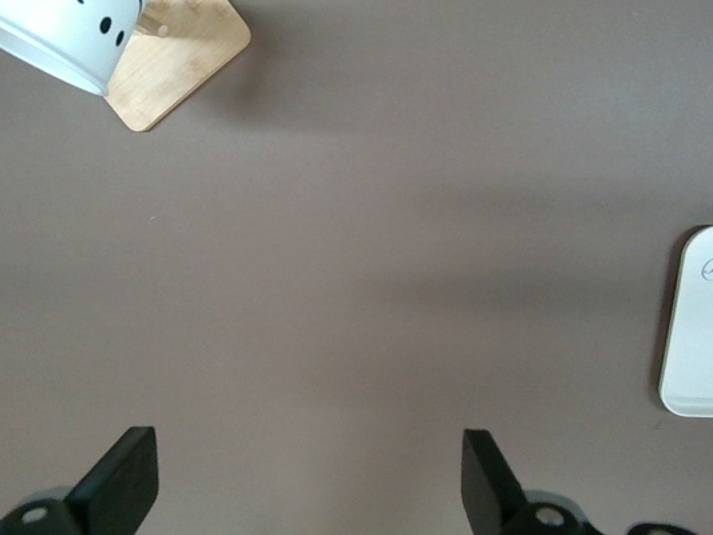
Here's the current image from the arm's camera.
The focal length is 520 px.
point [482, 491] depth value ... 130 mm
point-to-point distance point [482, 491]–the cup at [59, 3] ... 281 mm
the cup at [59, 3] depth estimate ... 246 mm
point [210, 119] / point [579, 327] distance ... 461 mm
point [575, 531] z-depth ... 102 mm
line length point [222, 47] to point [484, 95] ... 269 mm
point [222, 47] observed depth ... 509 mm
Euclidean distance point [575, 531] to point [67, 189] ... 592 mm
